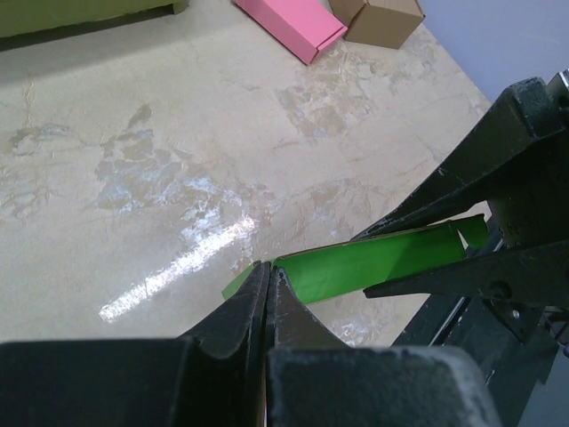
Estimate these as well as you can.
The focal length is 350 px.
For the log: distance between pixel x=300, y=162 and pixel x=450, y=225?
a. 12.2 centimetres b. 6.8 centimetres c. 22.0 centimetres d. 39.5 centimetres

c

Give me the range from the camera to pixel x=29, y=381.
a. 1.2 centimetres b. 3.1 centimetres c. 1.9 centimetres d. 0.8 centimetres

b

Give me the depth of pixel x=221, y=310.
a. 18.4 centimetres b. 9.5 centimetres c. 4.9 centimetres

b

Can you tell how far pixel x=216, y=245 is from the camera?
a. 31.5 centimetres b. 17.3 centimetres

a

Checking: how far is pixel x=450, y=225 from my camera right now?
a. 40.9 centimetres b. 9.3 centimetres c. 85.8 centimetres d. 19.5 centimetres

d

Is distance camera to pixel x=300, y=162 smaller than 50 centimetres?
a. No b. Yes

b

